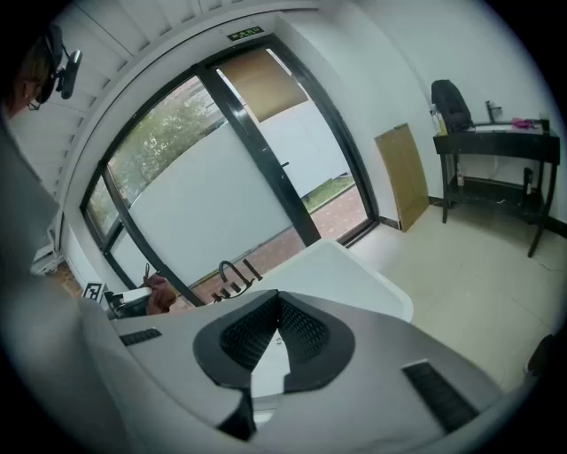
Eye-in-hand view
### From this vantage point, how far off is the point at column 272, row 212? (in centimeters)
About 122.6 cm.

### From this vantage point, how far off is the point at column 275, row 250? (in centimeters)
About 133.0 cm.

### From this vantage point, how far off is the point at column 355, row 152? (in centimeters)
About 113.3 cm.

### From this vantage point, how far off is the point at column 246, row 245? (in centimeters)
About 126.6 cm.

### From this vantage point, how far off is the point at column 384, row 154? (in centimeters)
About 88.1 cm.

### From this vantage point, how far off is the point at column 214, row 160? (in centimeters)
About 102.3 cm.

